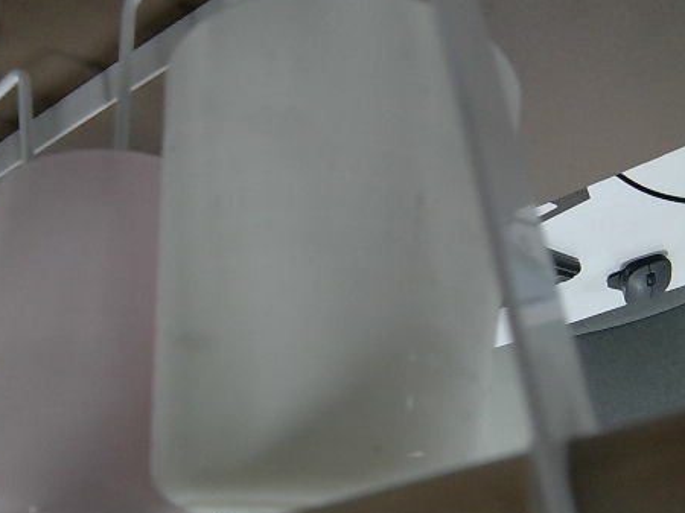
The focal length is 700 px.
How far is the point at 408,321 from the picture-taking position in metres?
0.11

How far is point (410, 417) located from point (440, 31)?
0.180ft

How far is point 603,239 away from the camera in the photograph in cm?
76.7

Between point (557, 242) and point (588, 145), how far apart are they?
417 mm

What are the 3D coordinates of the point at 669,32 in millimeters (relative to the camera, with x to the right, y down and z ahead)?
(130, -89, 277)

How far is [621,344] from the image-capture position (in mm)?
1619

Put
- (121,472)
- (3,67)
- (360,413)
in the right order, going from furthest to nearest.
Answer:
(3,67), (121,472), (360,413)

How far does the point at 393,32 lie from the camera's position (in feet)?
0.39

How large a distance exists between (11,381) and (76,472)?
0.071 feet

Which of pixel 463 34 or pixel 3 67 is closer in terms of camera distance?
pixel 463 34

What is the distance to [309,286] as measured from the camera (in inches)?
4.20

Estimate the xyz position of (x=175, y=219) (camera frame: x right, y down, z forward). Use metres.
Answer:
(-0.028, -0.006, 0.121)

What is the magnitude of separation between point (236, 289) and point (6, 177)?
0.245ft

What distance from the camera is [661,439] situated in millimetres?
63

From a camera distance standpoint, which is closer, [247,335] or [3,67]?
[247,335]

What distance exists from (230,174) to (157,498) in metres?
0.06

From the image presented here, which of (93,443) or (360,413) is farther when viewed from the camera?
(93,443)

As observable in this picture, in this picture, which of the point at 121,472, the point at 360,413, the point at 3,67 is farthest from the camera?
the point at 3,67

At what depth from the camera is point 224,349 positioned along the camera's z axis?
108 mm

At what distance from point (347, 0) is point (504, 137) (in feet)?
0.16

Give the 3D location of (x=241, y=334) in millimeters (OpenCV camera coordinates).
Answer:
(-15, 12, 107)

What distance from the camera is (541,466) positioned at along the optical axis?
64 mm

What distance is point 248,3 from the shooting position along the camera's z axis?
0.12m
